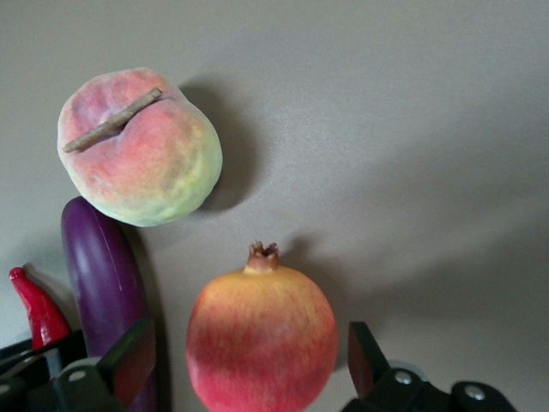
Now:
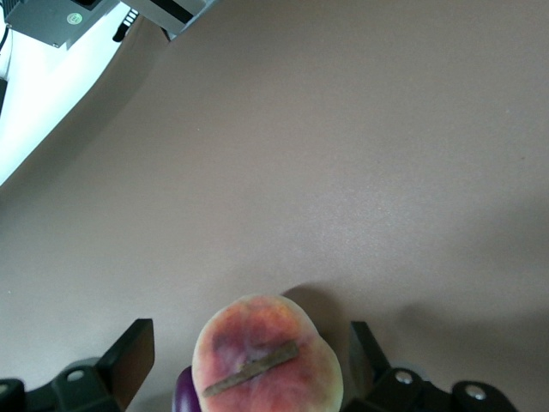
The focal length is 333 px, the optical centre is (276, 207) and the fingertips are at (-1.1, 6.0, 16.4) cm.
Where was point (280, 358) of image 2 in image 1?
[143, 100]
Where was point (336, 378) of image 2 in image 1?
[208, 129]
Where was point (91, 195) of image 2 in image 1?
out of view
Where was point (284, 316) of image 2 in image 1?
[148, 73]
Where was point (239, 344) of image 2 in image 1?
[101, 103]
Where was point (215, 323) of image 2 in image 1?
[75, 93]
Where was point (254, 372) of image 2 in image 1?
[117, 118]
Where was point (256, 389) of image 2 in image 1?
[121, 136]
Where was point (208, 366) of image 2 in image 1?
[69, 128]
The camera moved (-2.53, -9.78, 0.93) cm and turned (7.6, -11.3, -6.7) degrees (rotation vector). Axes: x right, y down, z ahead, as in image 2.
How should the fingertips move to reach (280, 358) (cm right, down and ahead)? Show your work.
In image 1: (143, 100)
Lens distortion: small
Without the rotation = (143, 100) rotated by (-7.6, 11.3, 6.7) degrees = (227, 141)
Parallax in y = 141 - 358 = -217 px
Pixels from centre = 141 - 207 = -66 px
Depth = (focal length * move down - pixels from centre * move ahead) / parallax = (333 * (-9.78) - (-66) * 0.93) / (-217) = (-3256.74 - (-61.38)) / (-217) = -3195.36 / (-217) = 14.7 cm
Right of the camera = (x - centre x) * depth / focal length = (280 - 276) * 14.7 / 333 = 0.2 cm
Down from the camera = (y - centre y) * depth / focal length = (358 - 207) * 14.7 / 333 = 6.7 cm
From the fingertips = (right, down, depth) - fingertips = (0.2, 6.7, 14.7) - (-1.1, 6.0, 16.4) = (1.3, 0.7, -1.7) cm
Would closing now pinch that exact spot? yes
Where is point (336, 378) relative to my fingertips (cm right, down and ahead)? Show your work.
In image 1: (208, 129)
Lens distortion: small
Without the rotation = (208, 129) rotated by (-7.6, 11.3, 6.7) degrees = (282, 172)
Parallax in y = 172 - 378 = -206 px
Pixels from centre = 172 - 207 = -35 px
Depth = (focal length * move down - pixels from centre * move ahead) / parallax = (333 * (-9.78) - (-35) * 0.93) / (-206) = (-3256.74 - (-32.55)) / (-206) = -3224.19 / (-206) = 15.7 cm
Right of the camera ~ 2.9 cm
Down from the camera ~ 8.2 cm
From the fingertips = (right, down, depth) - fingertips = (2.9, 8.2, 15.7) - (-1.1, 6.0, 16.4) = (4.0, 2.2, -0.7) cm
Would closing now pinch that exact spot? no
